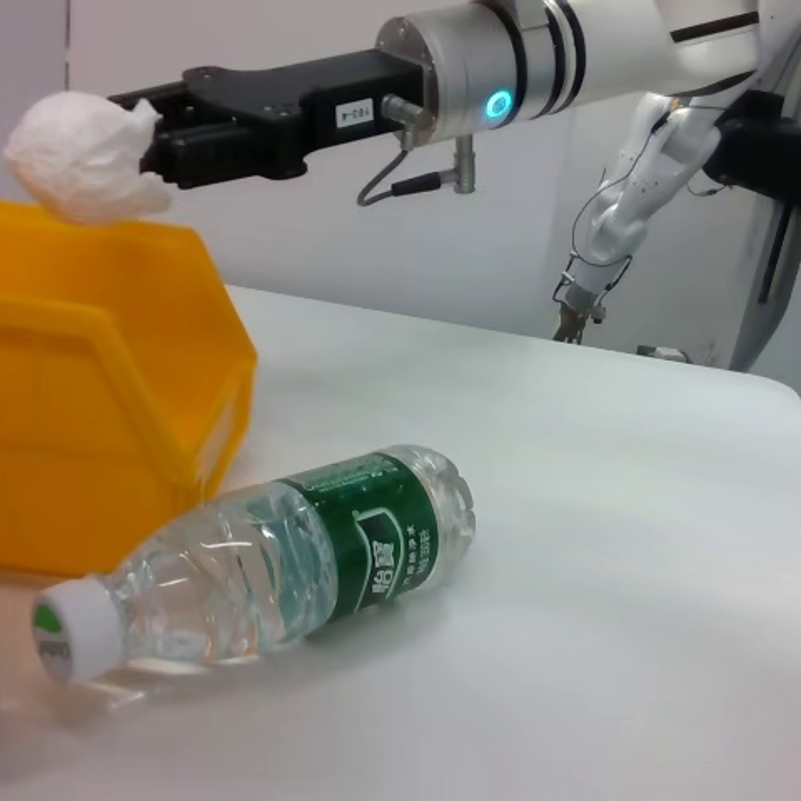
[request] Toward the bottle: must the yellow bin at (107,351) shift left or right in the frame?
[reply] right
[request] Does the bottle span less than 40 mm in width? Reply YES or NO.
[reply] NO
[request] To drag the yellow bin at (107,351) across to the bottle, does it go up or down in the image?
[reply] down
